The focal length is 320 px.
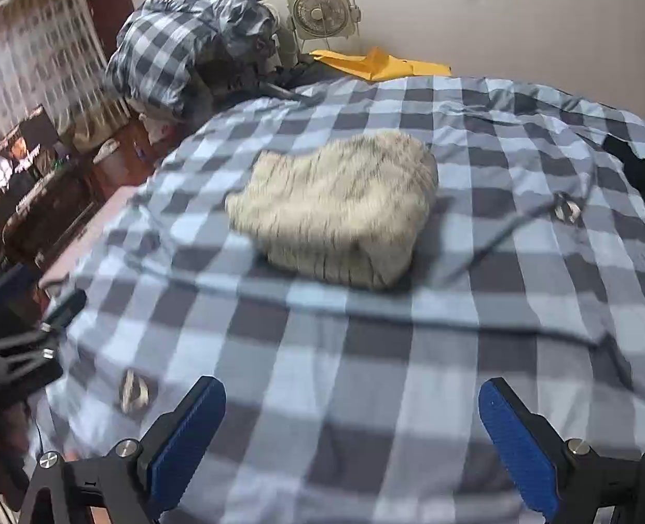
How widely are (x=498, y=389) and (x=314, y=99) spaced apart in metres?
0.965

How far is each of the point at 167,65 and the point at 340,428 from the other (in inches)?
67.62

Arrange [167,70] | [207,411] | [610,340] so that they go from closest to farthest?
[207,411] < [610,340] < [167,70]

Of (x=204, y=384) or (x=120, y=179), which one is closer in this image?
(x=204, y=384)

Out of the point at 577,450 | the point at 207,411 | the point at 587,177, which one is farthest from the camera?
the point at 587,177

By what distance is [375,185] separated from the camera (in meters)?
0.398

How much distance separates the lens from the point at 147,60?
1.220 m

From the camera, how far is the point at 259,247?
46.9cm

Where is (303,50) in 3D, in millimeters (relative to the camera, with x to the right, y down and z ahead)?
(-165, -1447, 1836)

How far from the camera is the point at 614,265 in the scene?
0.343m

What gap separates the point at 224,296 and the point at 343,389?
230mm

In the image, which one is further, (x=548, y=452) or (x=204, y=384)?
(x=204, y=384)

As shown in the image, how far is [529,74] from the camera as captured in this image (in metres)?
1.483

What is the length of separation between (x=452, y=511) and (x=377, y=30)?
2.252 meters

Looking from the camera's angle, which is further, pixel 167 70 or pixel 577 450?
pixel 167 70

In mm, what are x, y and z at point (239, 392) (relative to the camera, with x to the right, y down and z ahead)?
(-105, 158, 361)

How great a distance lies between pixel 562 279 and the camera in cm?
35.5

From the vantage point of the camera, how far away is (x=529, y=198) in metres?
0.467

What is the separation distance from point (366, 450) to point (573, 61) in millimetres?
2338

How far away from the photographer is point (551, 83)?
56.57 inches

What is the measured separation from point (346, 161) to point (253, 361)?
294 millimetres

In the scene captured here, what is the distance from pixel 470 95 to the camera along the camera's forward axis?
0.745 metres

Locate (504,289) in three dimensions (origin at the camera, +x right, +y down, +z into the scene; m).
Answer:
(0.239, 0.032, 0.371)
